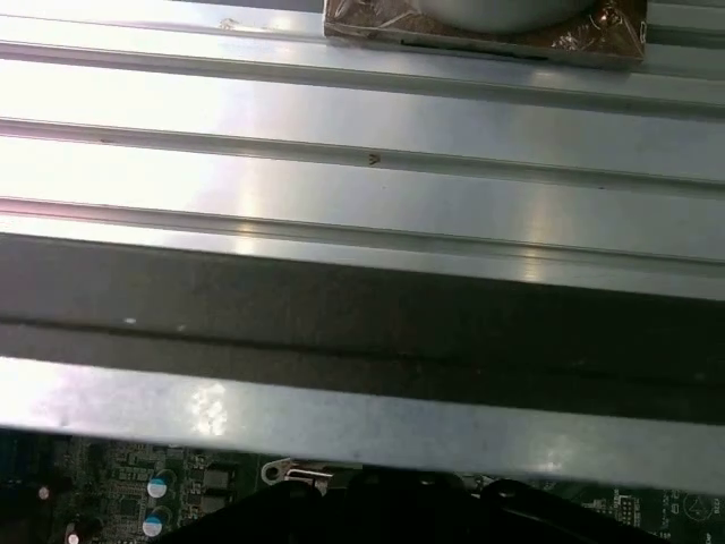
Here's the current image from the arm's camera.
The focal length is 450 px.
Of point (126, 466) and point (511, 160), point (511, 160) is lower.
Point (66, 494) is 3 cm above the table.
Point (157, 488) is 4 cm above the table.
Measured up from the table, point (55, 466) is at 3 cm.
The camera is 22 cm above the table.
